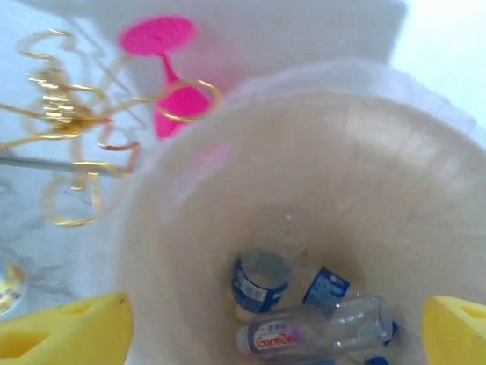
I'm about to grab the labelled bottle near x=301, y=330. How wide is it?
A) 10.3 centimetres
B) 5.4 centimetres
B
I'd like the real length of the labelled bottle near x=301, y=330, please.
A) 18.1 centimetres
B) 11.0 centimetres
A
Depth to the labelled bottle near x=301, y=330, please.
A) 15.1 centimetres
B) 38.5 centimetres
C) 24.1 centimetres
D) 9.5 centimetres
B
